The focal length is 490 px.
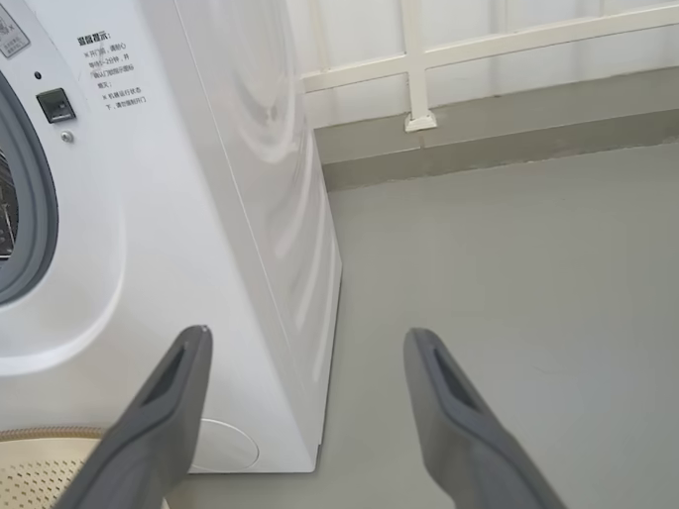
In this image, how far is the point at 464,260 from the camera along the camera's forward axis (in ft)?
2.773

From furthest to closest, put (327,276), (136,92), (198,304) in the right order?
(327,276) > (198,304) > (136,92)

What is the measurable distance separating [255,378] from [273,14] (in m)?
0.401

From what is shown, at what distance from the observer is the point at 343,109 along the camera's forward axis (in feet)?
3.984

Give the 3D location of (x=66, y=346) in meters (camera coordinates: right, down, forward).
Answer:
(-0.271, 0.092, 0.459)

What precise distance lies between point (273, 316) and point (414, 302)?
1.226ft

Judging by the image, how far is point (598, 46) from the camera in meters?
1.166

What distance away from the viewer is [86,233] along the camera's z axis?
389 millimetres

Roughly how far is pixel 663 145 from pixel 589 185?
0.693 feet

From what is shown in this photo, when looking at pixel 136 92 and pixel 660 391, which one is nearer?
pixel 136 92

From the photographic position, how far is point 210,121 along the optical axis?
1.162 ft

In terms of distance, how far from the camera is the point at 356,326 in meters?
0.759

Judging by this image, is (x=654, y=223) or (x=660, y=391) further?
(x=654, y=223)

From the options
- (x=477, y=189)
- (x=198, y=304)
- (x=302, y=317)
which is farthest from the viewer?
(x=477, y=189)

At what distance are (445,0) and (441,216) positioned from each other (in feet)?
1.576

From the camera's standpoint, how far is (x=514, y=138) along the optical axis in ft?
3.479

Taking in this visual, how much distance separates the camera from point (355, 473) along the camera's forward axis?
54.7 centimetres

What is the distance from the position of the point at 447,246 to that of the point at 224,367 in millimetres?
549

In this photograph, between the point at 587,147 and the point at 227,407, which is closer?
the point at 227,407

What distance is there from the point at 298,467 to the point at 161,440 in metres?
0.506

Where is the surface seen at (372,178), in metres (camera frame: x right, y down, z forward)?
(0.074, -0.173, 1.127)

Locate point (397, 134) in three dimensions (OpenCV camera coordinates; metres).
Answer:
(0.135, -0.281, 1.161)

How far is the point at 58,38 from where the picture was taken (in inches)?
11.20
